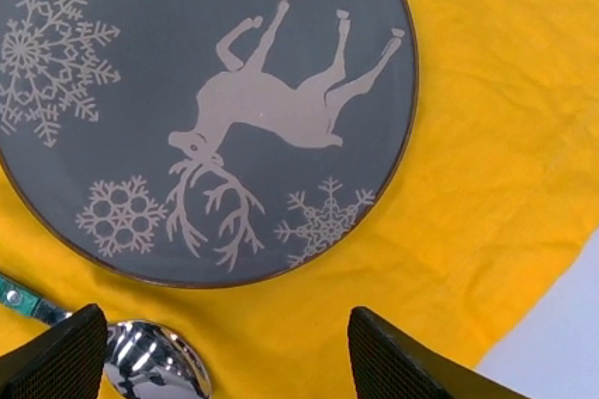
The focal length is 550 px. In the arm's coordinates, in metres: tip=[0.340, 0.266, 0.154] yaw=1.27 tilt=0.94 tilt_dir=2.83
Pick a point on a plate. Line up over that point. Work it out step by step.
Plate: at (198, 76)
Going straight down, the gripper lands at: (225, 303)
Error right in the image ≈ -0.014 m
Error up in the image ≈ 0.116 m
Image right, in the arm's axes = (cos(yaw), sin(yaw)) = (cos(1.27), sin(1.27)) = (0.296, 0.955)
Image up, in the arm's axes = (-sin(yaw), cos(yaw)) = (-0.955, 0.296)
Move = error right × image right + error up × image up = -0.014 × (0.296, 0.955) + 0.116 × (-0.955, 0.296) = (-0.115, 0.021) m
Goal = tip + move = (0.340, 0.266) + (-0.115, 0.021) = (0.225, 0.287) m
Distance to move = √((-0.115)² + 0.021²) = 0.117 m
Lined up before moving (within 0.02 m)? 0.117 ≥ 0.02, so no
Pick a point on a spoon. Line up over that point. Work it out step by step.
Spoon: at (152, 367)
Going straight down, the gripper lands at: (225, 303)
Error right in the image ≈ -0.035 m
Error up in the image ≈ -0.030 m
Image right, in the arm's axes = (cos(yaw), sin(yaw)) = (cos(1.27), sin(1.27)) = (0.296, 0.955)
Image up, in the arm's axes = (-sin(yaw), cos(yaw)) = (-0.955, 0.296)
Move = error right × image right + error up × image up = -0.035 × (0.296, 0.955) + (-0.030) × (-0.955, 0.296) = (0.018, -0.042) m
Goal = tip + move = (0.340, 0.266) + (0.018, -0.042) = (0.358, 0.224) m
Distance to move = √(0.018² + (-0.042)²) = 0.046 m
Lined up before moving (within 0.02 m)? 0.046 ≥ 0.02, so no
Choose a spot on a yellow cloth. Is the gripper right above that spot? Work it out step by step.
Yellow cloth: at (549, 13)
Going straight down, the gripper lands at: (225, 303)
Error right in the image ≈ 0.169 m
Error up in the image ≈ 0.153 m
Image right, in the arm's axes = (cos(yaw), sin(yaw)) = (cos(1.27), sin(1.27)) = (0.296, 0.955)
Image up, in the arm's axes = (-sin(yaw), cos(yaw)) = (-0.955, 0.296)
Move = error right × image right + error up × image up = 0.169 × (0.296, 0.955) + 0.153 × (-0.955, 0.296) = (-0.096, 0.207) m
Goal = tip + move = (0.340, 0.266) + (-0.096, 0.207) = (0.244, 0.473) m
Distance to move = √((-0.096)² + 0.207²) = 0.228 m
Lined up (within 0.02 m)? 0.228 ≥ 0.02, so no
